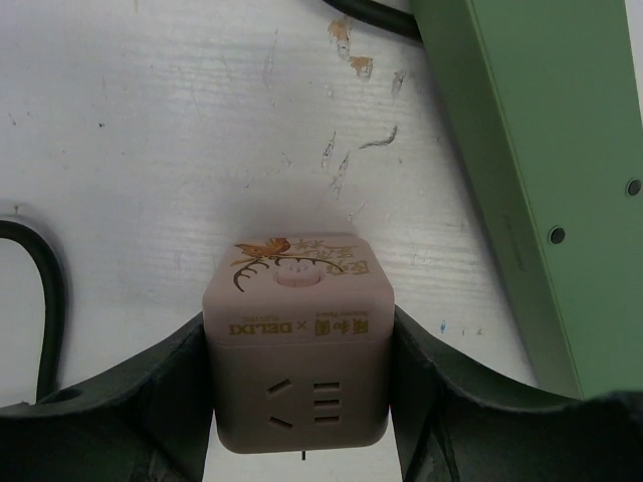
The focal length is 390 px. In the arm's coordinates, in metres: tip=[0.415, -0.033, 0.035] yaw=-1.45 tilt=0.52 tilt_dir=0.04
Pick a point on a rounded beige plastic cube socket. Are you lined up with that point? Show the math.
Rounded beige plastic cube socket: at (297, 308)
Where the gripper would land: (306, 308)
Error right in the picture ≈ -0.003 m
Error up in the picture ≈ 0.019 m
Picture right, in the arm's axes = (cos(yaw), sin(yaw)) = (cos(-1.45), sin(-1.45)) = (0.121, -0.993)
Picture up, in the arm's axes = (-sin(yaw), cos(yaw)) = (0.993, 0.121)
Move = error right × picture right + error up × picture up = -0.003 × (0.121, -0.993) + 0.019 × (0.993, 0.121) = (0.019, 0.005) m
Goal = tip + move = (0.415, -0.033) + (0.019, 0.005) = (0.434, -0.028) m
Length of the move = √(0.019² + 0.005²) = 0.01965 m
Lined up (within 0.02 m)? 0.01965 < 0.02, so yes
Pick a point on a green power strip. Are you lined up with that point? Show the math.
Green power strip: at (534, 75)
Where the gripper would land: (306, 308)
Error right in the picture ≈ 0.064 m
Error up in the picture ≈ 0.081 m
Picture right, in the arm's axes = (cos(yaw), sin(yaw)) = (cos(-1.45), sin(-1.45)) = (0.121, -0.993)
Picture up, in the arm's axes = (-sin(yaw), cos(yaw)) = (0.993, 0.121)
Move = error right × picture right + error up × picture up = 0.064 × (0.121, -0.993) + 0.081 × (0.993, 0.121) = (0.088, -0.054) m
Goal = tip + move = (0.415, -0.033) + (0.088, -0.054) = (0.503, -0.087) m
Length of the move = √(0.088² + (-0.054)²) = 0.103 m
Lined up (within 0.02 m)? 0.103 ≥ 0.02, so no
